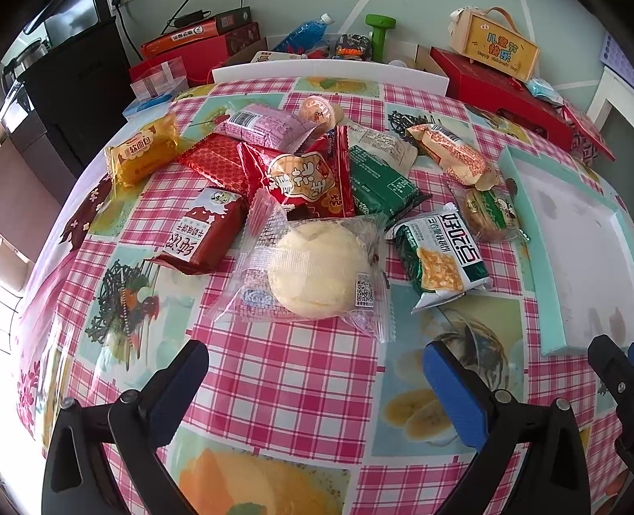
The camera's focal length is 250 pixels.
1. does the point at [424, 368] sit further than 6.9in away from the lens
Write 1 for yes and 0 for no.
0
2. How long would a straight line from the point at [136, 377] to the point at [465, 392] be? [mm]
Just about 199mm.
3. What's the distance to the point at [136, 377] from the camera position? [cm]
Looks like 13.5cm.
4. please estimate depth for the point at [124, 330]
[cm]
Approximately 15.2cm.
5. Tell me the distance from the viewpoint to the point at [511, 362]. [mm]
It's 132mm away.
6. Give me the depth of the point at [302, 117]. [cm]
22.4cm, roughly.
